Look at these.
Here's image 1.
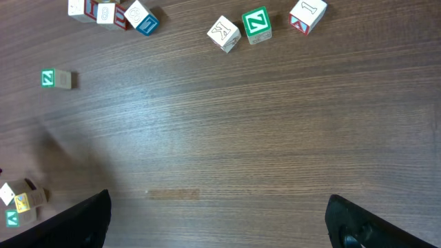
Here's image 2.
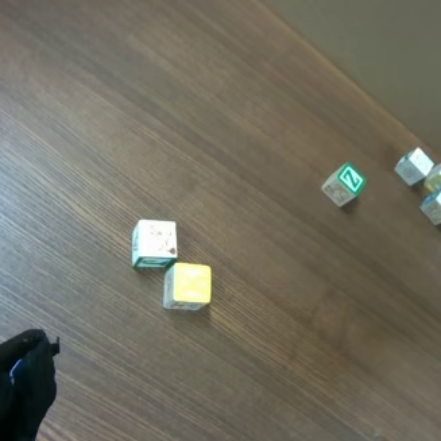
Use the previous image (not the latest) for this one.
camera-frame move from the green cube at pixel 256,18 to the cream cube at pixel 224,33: 1.5 in to the left, 0.6 in down and 0.4 in forward
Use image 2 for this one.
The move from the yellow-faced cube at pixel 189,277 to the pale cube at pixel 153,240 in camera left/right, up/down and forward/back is 1.1 in to the left, 1.1 in up and 0.1 in back.
